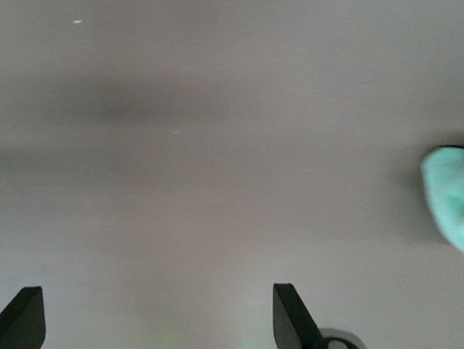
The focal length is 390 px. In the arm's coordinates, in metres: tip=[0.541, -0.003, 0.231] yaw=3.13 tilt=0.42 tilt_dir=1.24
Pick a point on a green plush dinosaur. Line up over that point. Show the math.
Green plush dinosaur: at (462, 184)
Going straight down, the gripper lands at: (204, 91)
Offset right in the image ≈ 0.224 m
Offset up in the image ≈ -0.054 m
Image right, in the arm's axes = (cos(yaw), sin(yaw)) = (cos(3.13), sin(3.13)) = (-1.000, 0.012)
Image up, in the arm's axes = (-sin(yaw), cos(yaw)) = (-0.012, -1.000)
Move = offset right × image right + offset up × image up = 0.224 × (-1.000, 0.012) + (-0.054) × (-0.012, -1.000) = (-0.223, 0.057) m
Goal = tip + move = (0.541, -0.003) + (-0.223, 0.057) = (0.318, 0.054) m
Distance to move = √((-0.223)² + 0.057²) = 0.230 m
Lined up already (within 0.02 m)? 0.230 ≥ 0.02, so no
